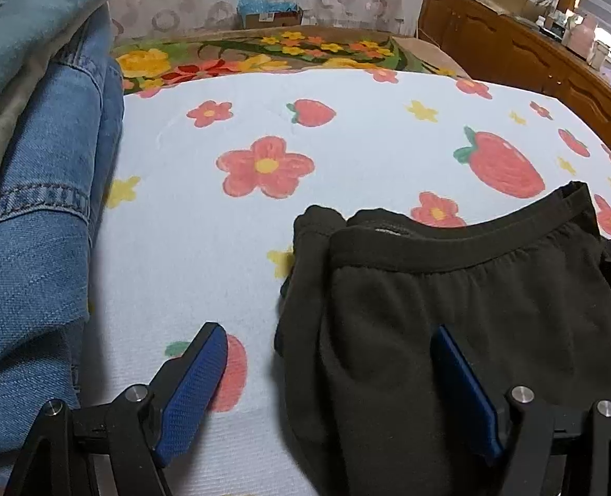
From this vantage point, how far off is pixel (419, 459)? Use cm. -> about 8.2 cm
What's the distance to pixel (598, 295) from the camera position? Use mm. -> about 122 mm
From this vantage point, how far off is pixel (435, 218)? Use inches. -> about 6.4 in
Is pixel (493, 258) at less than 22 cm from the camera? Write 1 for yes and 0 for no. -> 1
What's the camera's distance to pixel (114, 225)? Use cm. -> about 14.4 cm
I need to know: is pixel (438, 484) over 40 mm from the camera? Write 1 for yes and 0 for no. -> 1
